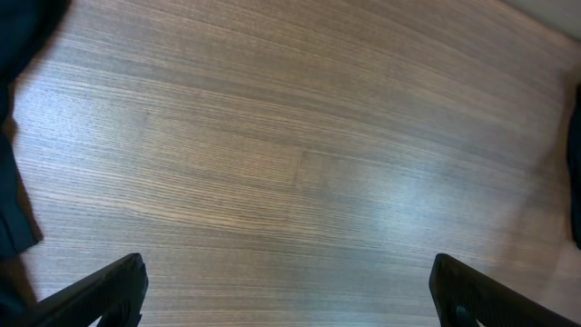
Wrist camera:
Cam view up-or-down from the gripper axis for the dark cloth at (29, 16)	up
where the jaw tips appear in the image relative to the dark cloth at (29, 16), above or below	below
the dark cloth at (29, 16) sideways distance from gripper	left: 213 millimeters
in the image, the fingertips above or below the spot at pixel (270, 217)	below
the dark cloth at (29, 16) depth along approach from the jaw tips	195 millimeters
